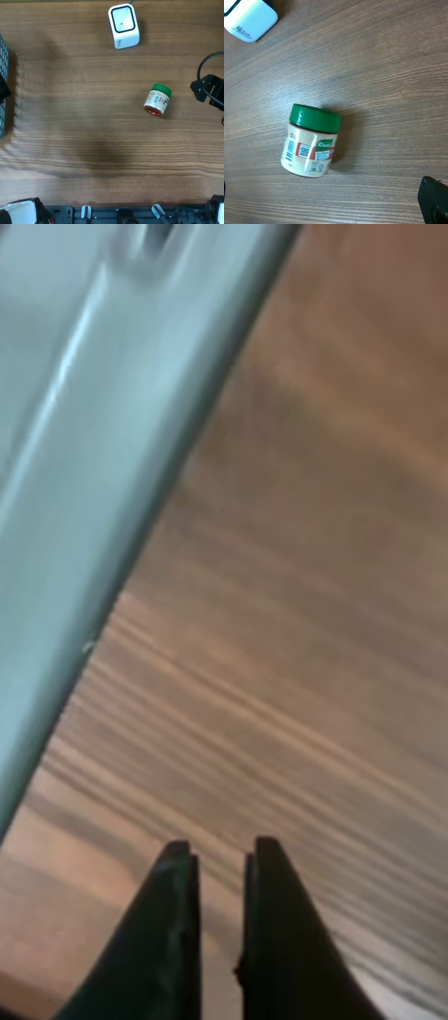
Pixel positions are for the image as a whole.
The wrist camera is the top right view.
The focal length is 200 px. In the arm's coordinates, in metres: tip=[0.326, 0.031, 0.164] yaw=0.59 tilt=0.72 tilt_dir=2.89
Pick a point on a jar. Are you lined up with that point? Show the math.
Jar: at (310, 149)
Where the gripper would land if lowered vertically: (396, 151)
Error right in the image ≈ -0.086 m
Error up in the image ≈ 0.002 m
Image right, in the arm's axes = (cos(yaw), sin(yaw)) = (cos(0.59), sin(0.59)) = (0.831, 0.556)
Image up, in the arm's axes = (-sin(yaw), cos(yaw)) = (-0.556, 0.831)
Move = error right × image right + error up × image up = -0.086 × (0.831, 0.556) + 0.002 × (-0.556, 0.831) = (-0.073, -0.046) m
Goal = tip + move = (0.326, 0.031) + (-0.073, -0.046) = (0.253, -0.015) m
Length of the move = √((-0.073)² + (-0.046)²) = 0.086 m
Lined up (within 0.02 m)? 0.086 ≥ 0.02, so no
